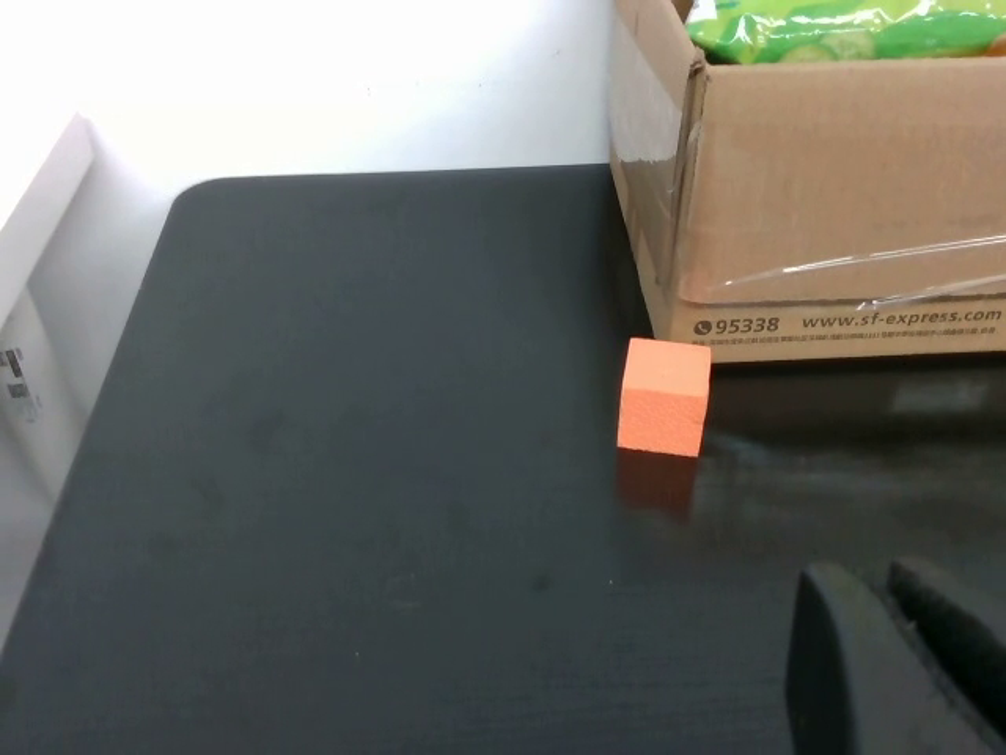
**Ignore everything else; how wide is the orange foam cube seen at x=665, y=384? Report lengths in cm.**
3.6 cm

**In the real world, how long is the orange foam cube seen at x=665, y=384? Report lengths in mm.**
76 mm

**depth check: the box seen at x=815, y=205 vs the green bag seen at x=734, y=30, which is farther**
the green bag

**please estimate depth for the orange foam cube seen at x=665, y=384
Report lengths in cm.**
41.5 cm

